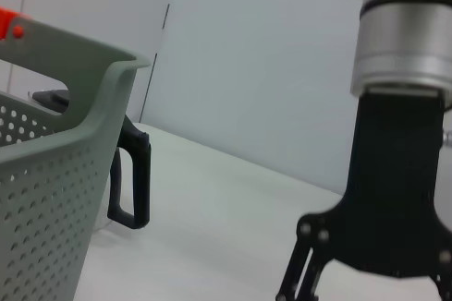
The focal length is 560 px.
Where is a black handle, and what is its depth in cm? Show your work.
Location: (134, 140)
Opposite edges: (128, 227), (131, 121)
Size in the image = √((131 - 128)² + (227 - 121)²) = 106 px
Actual size ≈ 10.4 cm
Depth = focal length × actual size / size in the image = 560 × 10.4 / 106 = 54.9 cm
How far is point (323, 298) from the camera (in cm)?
54.3
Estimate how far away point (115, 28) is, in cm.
84.5
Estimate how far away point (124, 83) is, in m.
0.335
